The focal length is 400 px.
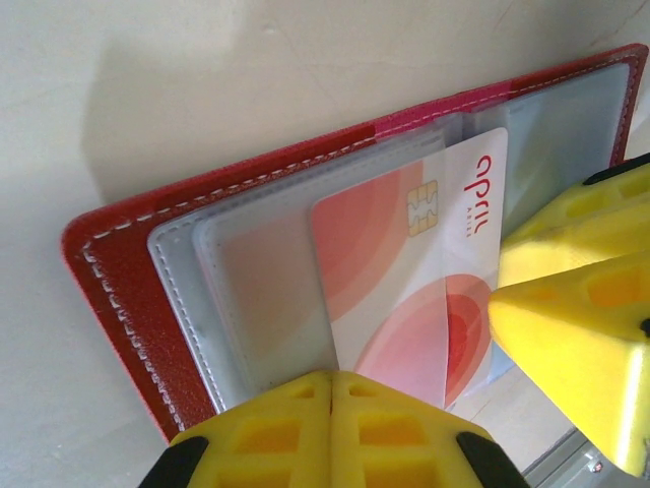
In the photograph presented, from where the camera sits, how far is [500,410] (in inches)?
6.75

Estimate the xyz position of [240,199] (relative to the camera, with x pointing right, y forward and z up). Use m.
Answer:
(-0.014, 0.067, 0.007)

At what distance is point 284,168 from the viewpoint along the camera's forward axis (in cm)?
7.3

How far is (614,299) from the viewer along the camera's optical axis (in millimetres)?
80

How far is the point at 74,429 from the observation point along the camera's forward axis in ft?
0.24

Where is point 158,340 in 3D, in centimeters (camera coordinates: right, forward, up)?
(-2.9, 7.0, -1.7)

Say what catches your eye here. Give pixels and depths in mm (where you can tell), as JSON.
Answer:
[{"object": "pale table", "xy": [152, 81], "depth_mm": 59}, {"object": "clear sleeves", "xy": [254, 295]}, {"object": "card holder", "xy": [112, 275], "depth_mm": 63}]

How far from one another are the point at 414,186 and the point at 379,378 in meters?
0.05

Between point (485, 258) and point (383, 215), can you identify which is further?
point (485, 258)

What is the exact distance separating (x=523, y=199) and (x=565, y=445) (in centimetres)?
21.6

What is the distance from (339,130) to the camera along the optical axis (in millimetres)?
78

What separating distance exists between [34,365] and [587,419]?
102mm

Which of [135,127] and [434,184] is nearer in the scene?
[135,127]

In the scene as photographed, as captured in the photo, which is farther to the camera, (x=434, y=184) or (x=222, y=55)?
(x=434, y=184)

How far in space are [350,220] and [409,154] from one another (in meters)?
0.02

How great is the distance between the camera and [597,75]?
0.346 feet

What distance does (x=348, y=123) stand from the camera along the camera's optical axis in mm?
79

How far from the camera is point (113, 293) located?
0.06 meters
